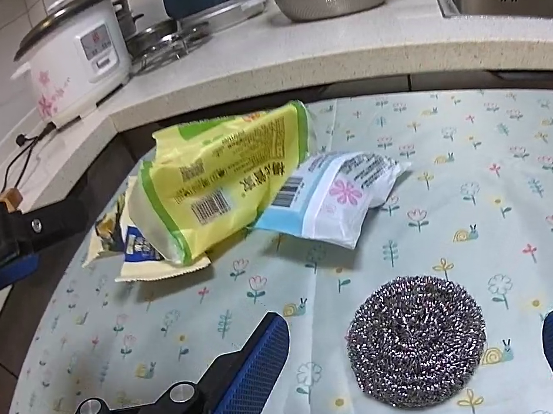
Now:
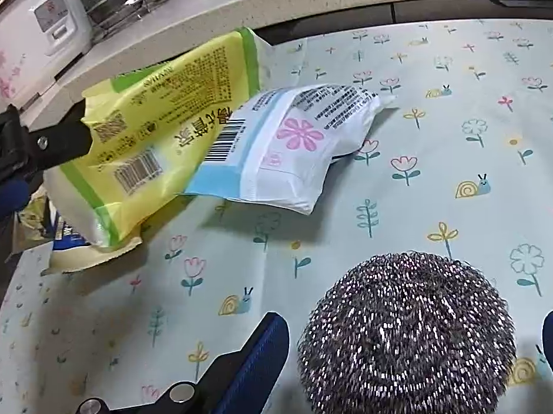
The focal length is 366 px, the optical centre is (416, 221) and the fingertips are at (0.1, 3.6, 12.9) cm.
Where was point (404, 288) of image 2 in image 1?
[417, 296]
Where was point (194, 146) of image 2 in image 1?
[256, 191]
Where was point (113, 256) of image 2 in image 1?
[184, 271]
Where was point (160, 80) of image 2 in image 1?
[235, 140]
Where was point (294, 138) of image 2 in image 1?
[342, 195]
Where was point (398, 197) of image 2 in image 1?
[412, 239]
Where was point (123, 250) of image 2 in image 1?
[194, 267]
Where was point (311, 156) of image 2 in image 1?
[354, 209]
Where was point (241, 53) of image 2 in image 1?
[296, 123]
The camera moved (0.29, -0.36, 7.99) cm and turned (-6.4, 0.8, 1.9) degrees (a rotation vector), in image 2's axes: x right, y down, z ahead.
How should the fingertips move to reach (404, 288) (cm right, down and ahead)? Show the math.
In image 1: (417, 296)
Lens distortion: small
Corrected for the turn = (417, 296) rotated by (6.4, -0.8, -1.9) degrees = (414, 254)
Parallax in y = 254 − 288 = -34 px
Pixels from centre = 254 − 221 = 33 px
Depth = (focal length × move down − pixels from centre × move ahead) ÷ parallax = (366 × (-0.36) − 33 × 7.99) ÷ (-34) = (-131.76 − 263.67) ÷ (-34) = -395.43 ÷ (-34) = 11.6 cm
Right of the camera = (x − centre x) × depth ÷ focal length = (404 − 416) × 11.6 ÷ 366 = -0.4 cm
Down from the camera = (y − centre y) × depth ÷ focal length = (288 − 221) × 11.6 ÷ 366 = 2.1 cm
Offset = (right, down, depth) − fingertips = (-0.4, 2.1, 11.6) − (0.1, 3.6, 12.9) = (-0.5, -1.5, -1.3) cm
Would closing now pinch that exact spot? maybe
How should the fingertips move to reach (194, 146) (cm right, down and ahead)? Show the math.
In image 1: (256, 191)
Lens distortion: too large to triangulate
Estimated depth ≈ 20.5 cm
Right of the camera ≈ -14.6 cm
Down from the camera ≈ -4.9 cm
Offset = (right, down, depth) − fingertips = (-14.6, -4.9, 20.5) − (0.1, 3.6, 12.9) = (-14.7, -8.5, 7.6) cm
Would closing now pinch that exact spot? no
